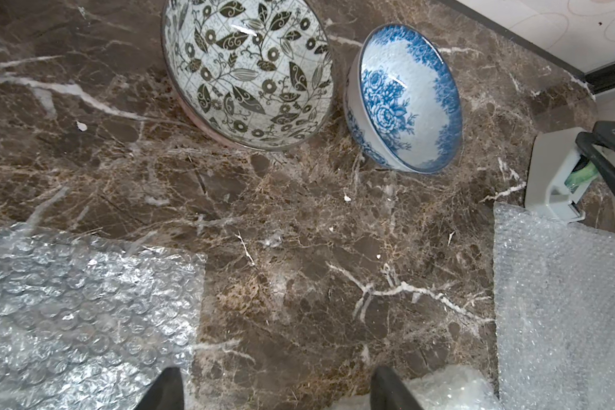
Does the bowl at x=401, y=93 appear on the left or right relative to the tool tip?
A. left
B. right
B
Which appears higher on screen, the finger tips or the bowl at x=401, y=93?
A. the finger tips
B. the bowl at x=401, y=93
B
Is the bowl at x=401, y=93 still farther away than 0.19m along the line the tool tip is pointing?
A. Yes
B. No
A
